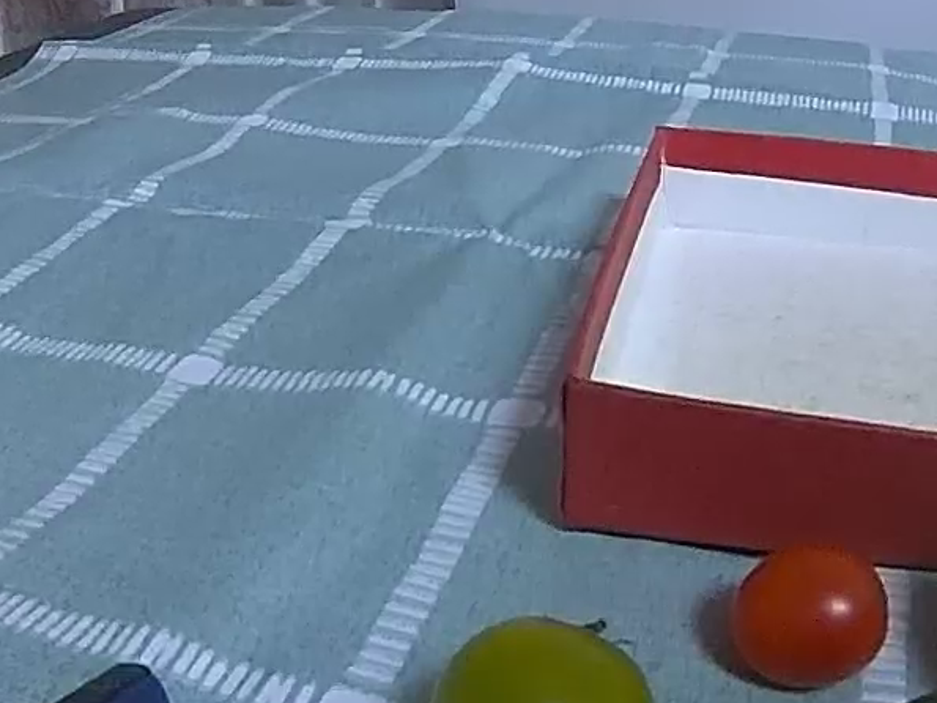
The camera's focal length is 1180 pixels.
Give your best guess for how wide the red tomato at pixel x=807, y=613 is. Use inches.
approx. 1.1 inches
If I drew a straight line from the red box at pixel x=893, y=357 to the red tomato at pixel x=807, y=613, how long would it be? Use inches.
approx. 5.3 inches
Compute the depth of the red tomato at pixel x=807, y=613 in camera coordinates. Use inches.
approx. 7.7 inches
